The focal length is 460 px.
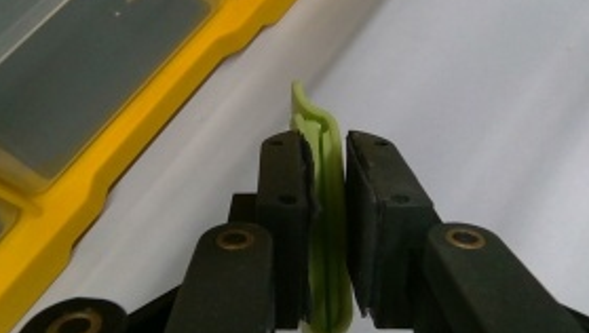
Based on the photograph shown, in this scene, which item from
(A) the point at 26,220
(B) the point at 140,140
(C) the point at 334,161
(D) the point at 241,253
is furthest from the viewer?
(B) the point at 140,140

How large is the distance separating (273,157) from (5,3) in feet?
0.253

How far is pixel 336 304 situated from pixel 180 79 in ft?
0.431

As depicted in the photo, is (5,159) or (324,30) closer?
(5,159)

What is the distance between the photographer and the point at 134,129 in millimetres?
181

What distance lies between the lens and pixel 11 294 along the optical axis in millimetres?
162

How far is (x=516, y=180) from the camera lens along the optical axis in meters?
0.190

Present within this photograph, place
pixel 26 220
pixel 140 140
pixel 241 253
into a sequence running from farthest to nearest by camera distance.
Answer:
pixel 140 140, pixel 26 220, pixel 241 253

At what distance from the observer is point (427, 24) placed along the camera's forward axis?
0.728 feet

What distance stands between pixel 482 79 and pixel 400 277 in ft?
0.515

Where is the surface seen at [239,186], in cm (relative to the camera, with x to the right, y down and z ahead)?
(-2.3, 0.9, 19.4)

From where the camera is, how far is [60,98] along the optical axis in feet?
0.503

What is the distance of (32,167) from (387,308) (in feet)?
0.440

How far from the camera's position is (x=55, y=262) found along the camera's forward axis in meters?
0.175

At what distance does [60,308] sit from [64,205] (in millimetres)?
119

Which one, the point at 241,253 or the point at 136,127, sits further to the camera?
the point at 136,127

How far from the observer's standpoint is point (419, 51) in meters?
0.216

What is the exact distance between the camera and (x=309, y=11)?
0.747ft

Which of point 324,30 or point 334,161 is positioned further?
point 324,30

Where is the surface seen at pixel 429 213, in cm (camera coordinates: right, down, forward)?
(2.3, 0.8, 7.9)

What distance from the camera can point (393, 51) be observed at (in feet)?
0.711

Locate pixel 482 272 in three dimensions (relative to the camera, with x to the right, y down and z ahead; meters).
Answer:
(0.027, 0.015, 0.065)
